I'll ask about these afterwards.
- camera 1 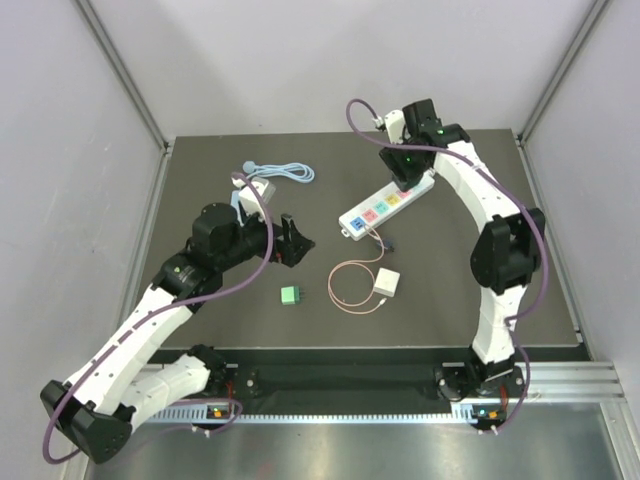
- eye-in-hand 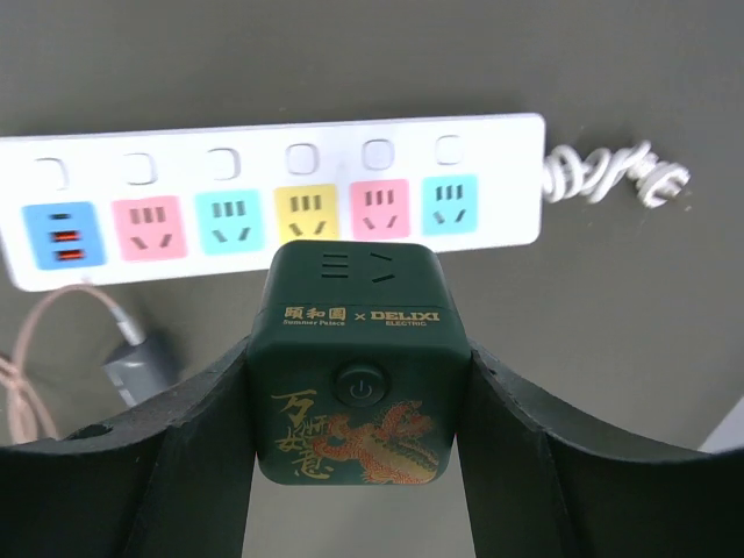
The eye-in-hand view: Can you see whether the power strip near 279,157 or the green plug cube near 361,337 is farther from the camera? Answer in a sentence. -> The power strip is further.
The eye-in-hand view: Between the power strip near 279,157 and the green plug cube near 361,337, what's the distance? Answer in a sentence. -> I get 6.4 inches.
